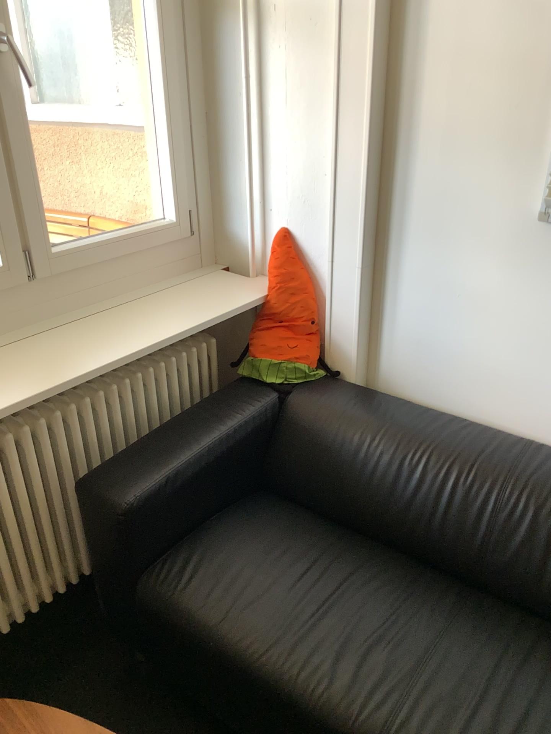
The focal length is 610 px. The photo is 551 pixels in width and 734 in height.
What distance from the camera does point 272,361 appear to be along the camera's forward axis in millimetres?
1958

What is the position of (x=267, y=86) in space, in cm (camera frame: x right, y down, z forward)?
(-2, -83, 186)

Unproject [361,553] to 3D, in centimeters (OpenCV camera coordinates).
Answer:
(24, 53, 167)

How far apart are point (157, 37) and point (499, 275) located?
4.35 feet

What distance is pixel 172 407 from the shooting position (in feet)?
6.61

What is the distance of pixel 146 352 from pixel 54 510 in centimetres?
53

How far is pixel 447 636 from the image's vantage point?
1.37 m

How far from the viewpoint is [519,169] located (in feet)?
4.87

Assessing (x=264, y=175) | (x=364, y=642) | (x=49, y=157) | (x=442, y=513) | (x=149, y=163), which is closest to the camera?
(x=364, y=642)

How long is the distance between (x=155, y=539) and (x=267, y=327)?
74 centimetres

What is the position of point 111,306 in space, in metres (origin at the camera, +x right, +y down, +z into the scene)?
(-0.51, -0.16, 1.92)

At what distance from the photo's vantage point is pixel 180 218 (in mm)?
2158

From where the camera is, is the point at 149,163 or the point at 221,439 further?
the point at 149,163

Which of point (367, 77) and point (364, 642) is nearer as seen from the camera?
point (364, 642)

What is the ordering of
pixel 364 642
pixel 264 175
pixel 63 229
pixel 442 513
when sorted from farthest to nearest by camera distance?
pixel 63 229
pixel 264 175
pixel 442 513
pixel 364 642

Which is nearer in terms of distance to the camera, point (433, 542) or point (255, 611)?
point (255, 611)

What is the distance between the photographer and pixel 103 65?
7.56ft

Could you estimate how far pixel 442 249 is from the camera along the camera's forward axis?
1.70m

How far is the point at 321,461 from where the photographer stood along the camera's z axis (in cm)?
180

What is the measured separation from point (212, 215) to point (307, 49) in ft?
2.16

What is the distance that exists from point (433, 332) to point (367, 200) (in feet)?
1.43

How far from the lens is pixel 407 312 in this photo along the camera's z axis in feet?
6.07

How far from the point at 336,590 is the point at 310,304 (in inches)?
35.8
